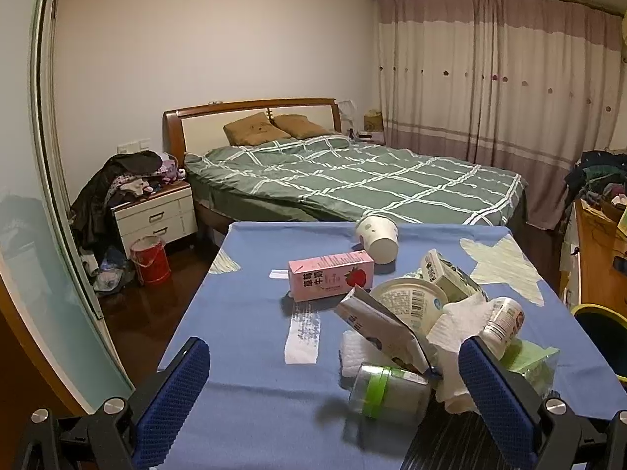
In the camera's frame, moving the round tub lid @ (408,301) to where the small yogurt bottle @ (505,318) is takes 4.4 inches right, 0.9 inches down and 0.5 inches back.
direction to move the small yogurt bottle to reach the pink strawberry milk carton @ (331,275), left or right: left
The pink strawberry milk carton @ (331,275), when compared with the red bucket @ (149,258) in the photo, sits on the right.
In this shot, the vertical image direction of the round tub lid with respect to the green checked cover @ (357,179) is down.
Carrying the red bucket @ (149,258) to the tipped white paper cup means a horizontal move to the right in the frame.
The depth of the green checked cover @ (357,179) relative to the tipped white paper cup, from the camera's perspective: farther.
